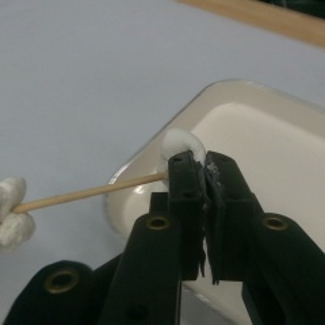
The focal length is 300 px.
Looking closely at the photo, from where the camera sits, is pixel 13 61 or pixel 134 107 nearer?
pixel 134 107

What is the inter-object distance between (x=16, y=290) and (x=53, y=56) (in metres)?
0.214

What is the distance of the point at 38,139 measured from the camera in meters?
0.216

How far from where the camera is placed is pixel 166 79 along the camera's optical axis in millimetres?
255

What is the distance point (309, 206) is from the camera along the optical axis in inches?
6.78

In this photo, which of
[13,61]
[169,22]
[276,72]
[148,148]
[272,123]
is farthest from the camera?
[169,22]

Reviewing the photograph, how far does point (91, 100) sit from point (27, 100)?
0.053 meters

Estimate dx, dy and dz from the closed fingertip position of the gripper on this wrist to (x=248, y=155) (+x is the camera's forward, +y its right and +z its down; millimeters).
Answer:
(86, 46, -11)

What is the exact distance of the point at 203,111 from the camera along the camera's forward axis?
0.717 ft

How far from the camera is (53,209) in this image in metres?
0.181

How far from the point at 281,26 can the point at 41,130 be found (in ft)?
0.959

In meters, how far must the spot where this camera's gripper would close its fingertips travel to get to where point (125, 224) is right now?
0.071

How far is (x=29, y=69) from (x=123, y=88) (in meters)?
0.094

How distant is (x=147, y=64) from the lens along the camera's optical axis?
0.269 metres

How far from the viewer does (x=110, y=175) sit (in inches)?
7.66

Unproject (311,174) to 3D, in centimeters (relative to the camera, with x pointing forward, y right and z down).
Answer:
(18.6, 9.6, 0.7)

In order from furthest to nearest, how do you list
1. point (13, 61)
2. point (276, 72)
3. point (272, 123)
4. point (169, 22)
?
point (169, 22) → point (13, 61) → point (276, 72) → point (272, 123)

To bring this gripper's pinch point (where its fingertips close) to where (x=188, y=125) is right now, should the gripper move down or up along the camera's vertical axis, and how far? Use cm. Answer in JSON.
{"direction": "up", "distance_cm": 3.3}

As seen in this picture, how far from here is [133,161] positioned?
177 millimetres

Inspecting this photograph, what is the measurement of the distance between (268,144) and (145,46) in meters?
0.159

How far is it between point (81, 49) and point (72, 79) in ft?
0.153

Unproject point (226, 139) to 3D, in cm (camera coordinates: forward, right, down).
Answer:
(20.7, 4.6, -1.6)

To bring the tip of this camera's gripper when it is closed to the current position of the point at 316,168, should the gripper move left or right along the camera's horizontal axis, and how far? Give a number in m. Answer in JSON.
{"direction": "right", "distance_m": 0.088}

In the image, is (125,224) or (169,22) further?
(169,22)

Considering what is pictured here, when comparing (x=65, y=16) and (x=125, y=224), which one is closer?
(x=125, y=224)

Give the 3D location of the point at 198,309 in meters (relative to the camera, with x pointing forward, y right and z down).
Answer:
(0.143, 0.018, 0.072)

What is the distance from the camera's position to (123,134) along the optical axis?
216 millimetres
